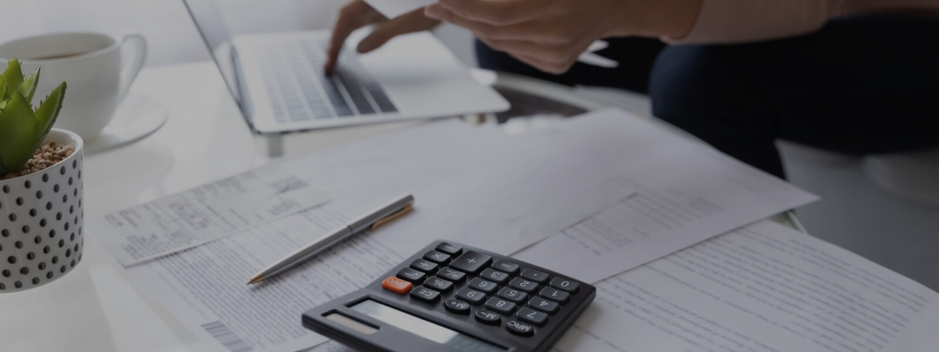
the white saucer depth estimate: 825 millimeters.
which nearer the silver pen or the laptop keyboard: The silver pen.
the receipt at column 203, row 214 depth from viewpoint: 701 millimeters.
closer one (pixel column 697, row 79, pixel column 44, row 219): Pixel column 44, row 219.
